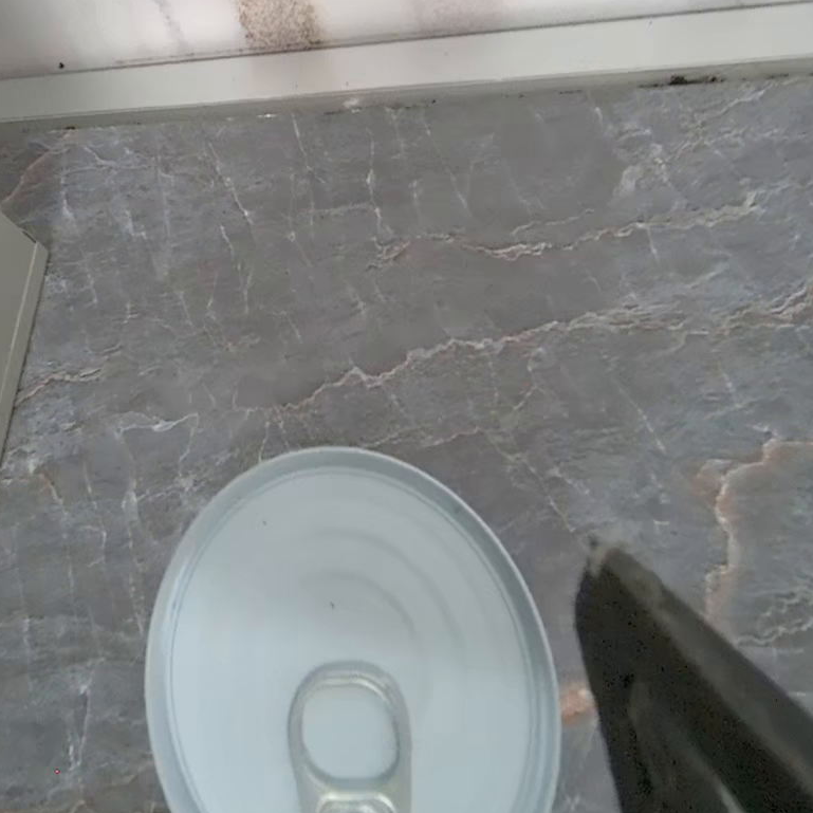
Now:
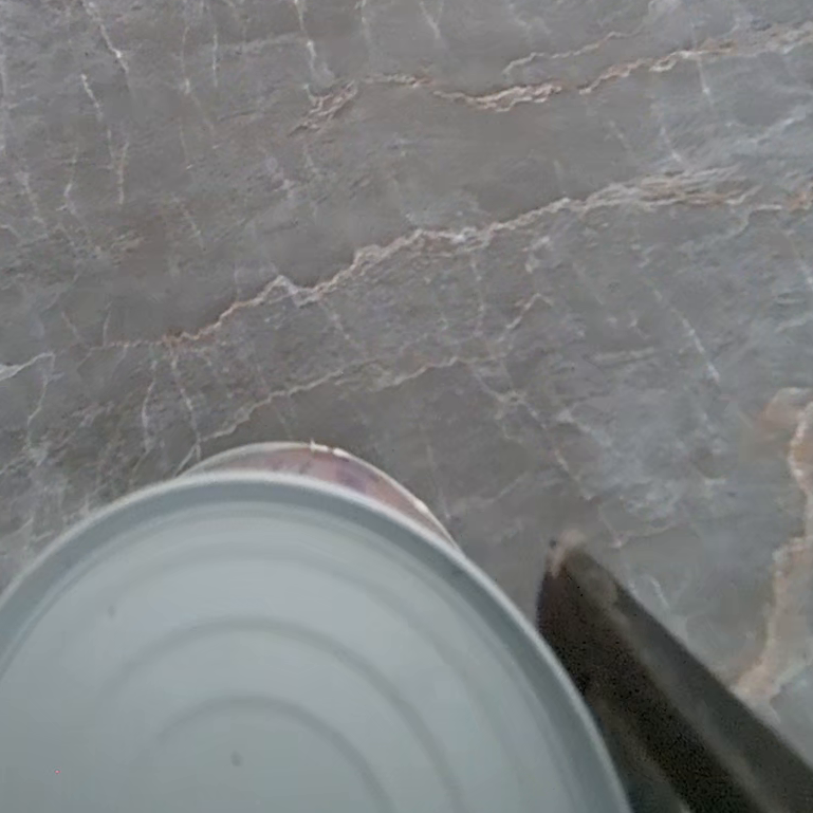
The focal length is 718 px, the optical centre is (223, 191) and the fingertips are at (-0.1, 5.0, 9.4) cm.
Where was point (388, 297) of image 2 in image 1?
[430, 384]
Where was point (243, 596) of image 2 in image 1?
[336, 514]
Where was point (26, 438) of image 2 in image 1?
[178, 471]
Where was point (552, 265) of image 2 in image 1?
[545, 367]
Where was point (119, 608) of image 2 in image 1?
[270, 520]
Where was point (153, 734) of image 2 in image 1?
[289, 586]
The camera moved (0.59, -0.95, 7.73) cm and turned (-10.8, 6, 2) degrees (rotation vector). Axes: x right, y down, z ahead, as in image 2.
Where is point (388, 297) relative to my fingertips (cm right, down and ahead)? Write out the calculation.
Same point in image 1: (430, 384)
Lens distortion: small, but non-square pixels can throw off triangulation
Depth ≈ 14.5 cm
Right of the camera = (x - centre x) * depth / focal length = (388 - 223) * 14.5 / 718 = 3.3 cm
Down from the camera = (y - centre y) * depth / focal length = (297 - 191) * 14.5 / 718 = 2.1 cm
From the fingertips = (right, down, depth) - fingertips = (3.3, 2.1, 14.5) - (-0.1, 5.0, 9.4) = (3.4, -2.9, 5.1) cm
Between the fingers? no
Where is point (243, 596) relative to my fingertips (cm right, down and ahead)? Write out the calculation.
Same point in image 1: (336, 514)
Lens distortion: small
Without the rotation = (336, 514) rotated by (10.8, -6, -2) degrees = (263, 357)
Parallax in y = 357 - 596 = -239 px
Pixels from centre = 357 - 191 = 166 px
Depth = (focal length * move down - pixels from centre * move ahead) / parallax = (718 * (-0.95) - 166 * 7.73) / (-239) = (-682.1 - 1283.18) / (-239) = -1965.28 / (-239) = 8.2 cm
Right of the camera ≈ 0.2 cm
Down from the camera ≈ 4.4 cm
From the fingertips = (right, down, depth) - fingertips = (0.2, 4.4, 8.2) - (-0.1, 5.0, 9.4) = (0.3, -0.6, -1.2) cm
Between the fingers? maybe
